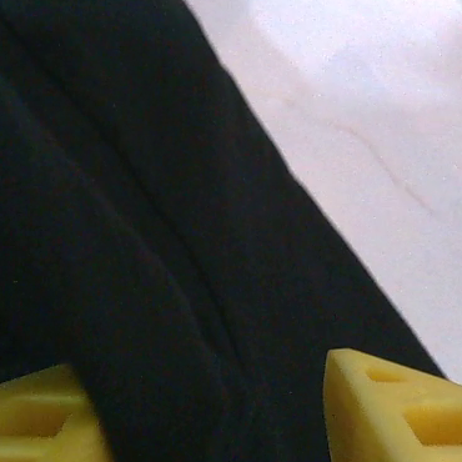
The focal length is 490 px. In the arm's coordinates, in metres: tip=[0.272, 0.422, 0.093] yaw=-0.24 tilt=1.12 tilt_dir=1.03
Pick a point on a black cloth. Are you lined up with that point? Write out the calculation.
Black cloth: at (216, 267)
Where the gripper would land if lowered vertically: (118, 414)
Error right in the picture ≈ 0.030 m
Error up in the picture ≈ 0.053 m
Picture right, in the arm's axes = (cos(yaw), sin(yaw)) = (cos(-0.24), sin(-0.24)) = (0.971, -0.238)
Picture up, in the arm's axes = (-sin(yaw), cos(yaw)) = (0.238, 0.971)
Move = error right × picture right + error up × picture up = 0.030 × (0.971, -0.238) + 0.053 × (0.238, 0.971) = (0.042, 0.044) m
Target = tip + move = (0.272, 0.422) + (0.042, 0.044) = (0.314, 0.466) m
Length of the move = √(0.042² + 0.044²) = 0.061 m
Lined up (within 0.02 m)? 0.061 ≥ 0.02, so no
